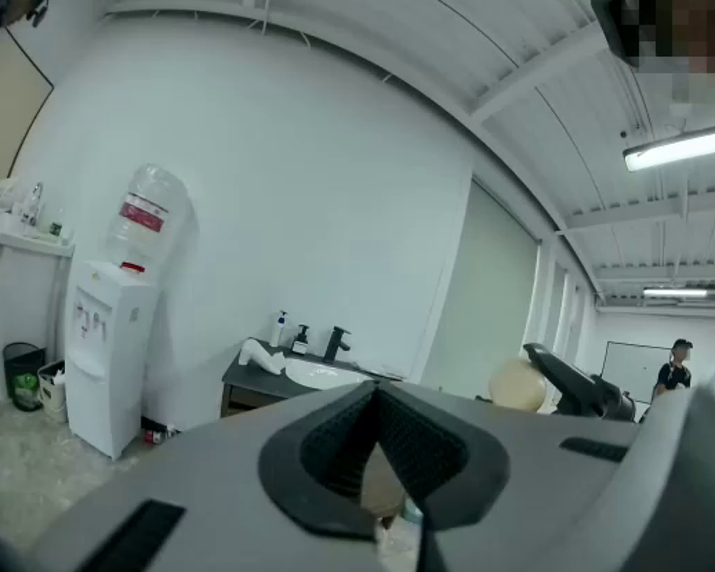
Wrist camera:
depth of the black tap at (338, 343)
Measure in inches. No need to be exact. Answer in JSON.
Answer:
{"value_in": 40}
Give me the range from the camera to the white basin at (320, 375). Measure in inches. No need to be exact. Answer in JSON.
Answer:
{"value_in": 36}
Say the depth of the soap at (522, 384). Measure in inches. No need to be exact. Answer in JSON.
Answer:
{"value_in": 6}
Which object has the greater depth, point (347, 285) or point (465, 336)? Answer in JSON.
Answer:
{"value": "point (465, 336)"}
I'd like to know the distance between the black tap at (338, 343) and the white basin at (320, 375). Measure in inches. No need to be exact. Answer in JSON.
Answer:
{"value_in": 7}
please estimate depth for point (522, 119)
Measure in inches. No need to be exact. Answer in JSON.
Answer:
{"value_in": 47}
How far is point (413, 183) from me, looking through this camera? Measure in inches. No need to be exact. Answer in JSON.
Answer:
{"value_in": 50}
